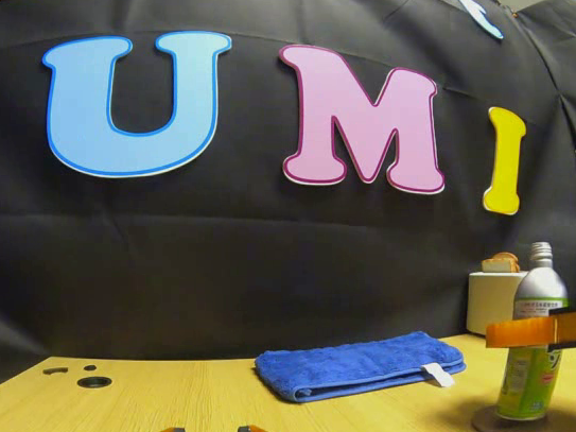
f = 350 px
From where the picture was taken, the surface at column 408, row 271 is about sixty-eight centimetres away.
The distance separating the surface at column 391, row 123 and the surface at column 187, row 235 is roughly forty-seven centimetres.
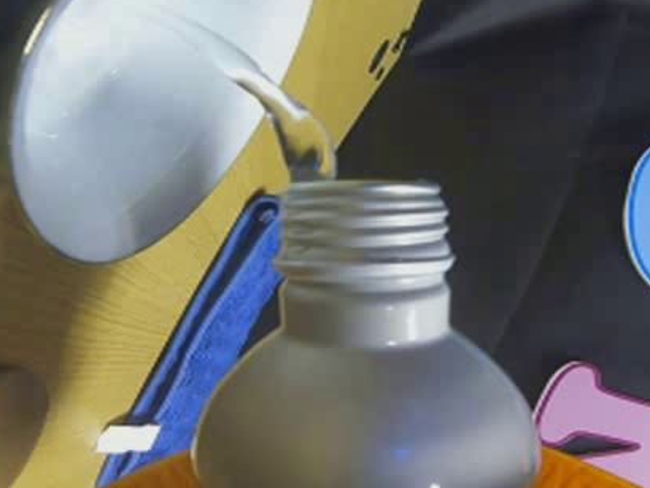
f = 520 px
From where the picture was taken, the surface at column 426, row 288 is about nine centimetres away.
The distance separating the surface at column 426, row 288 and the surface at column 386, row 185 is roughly two centimetres.
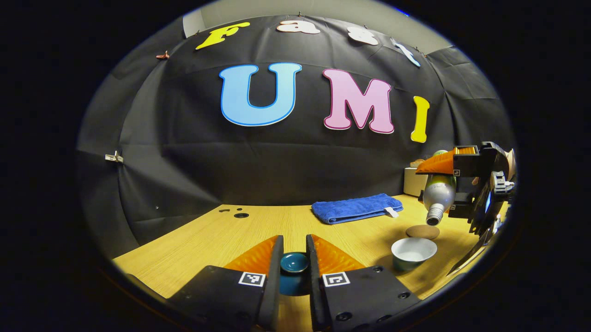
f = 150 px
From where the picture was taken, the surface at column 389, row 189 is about sixty-six centimetres away.
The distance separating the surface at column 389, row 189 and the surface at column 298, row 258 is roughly seventy-four centimetres.
